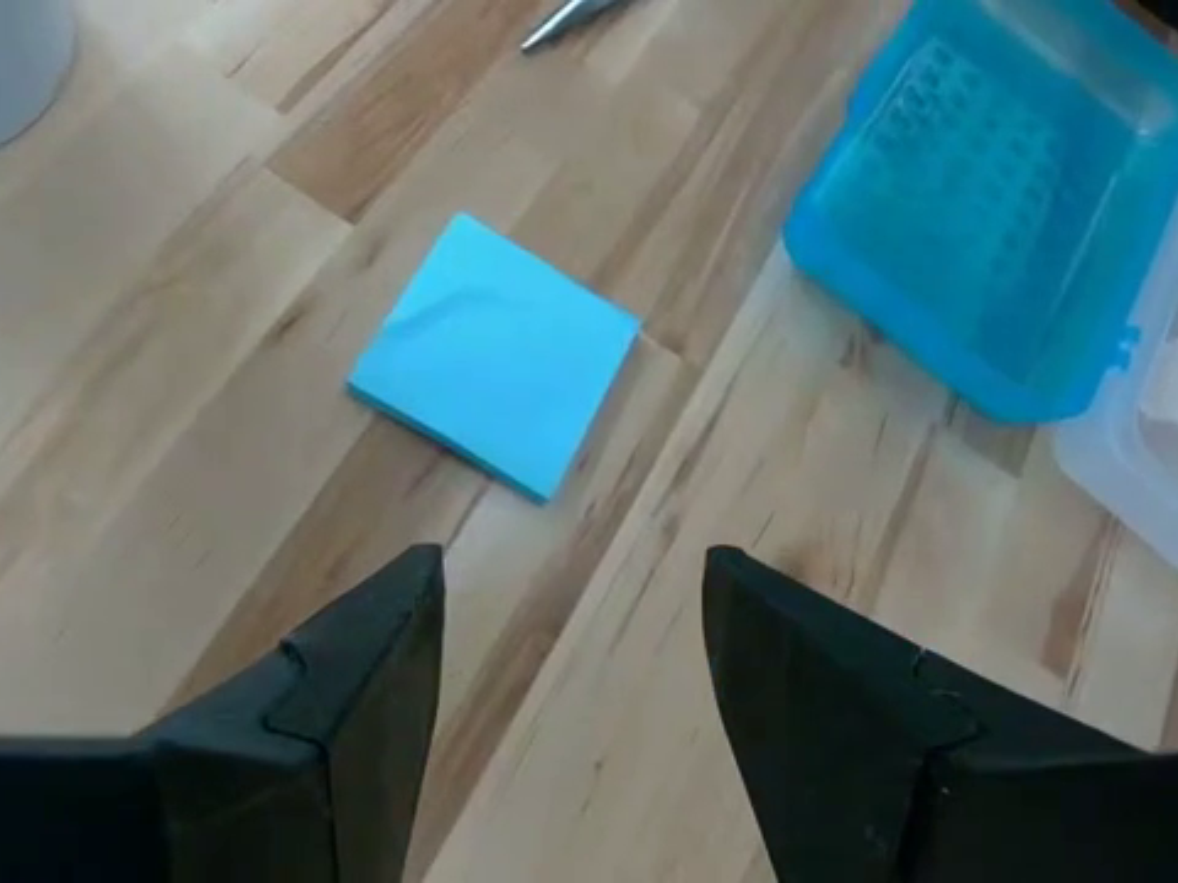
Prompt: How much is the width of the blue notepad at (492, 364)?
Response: 7.6 cm.

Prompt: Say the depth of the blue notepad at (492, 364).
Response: 26.8 cm.

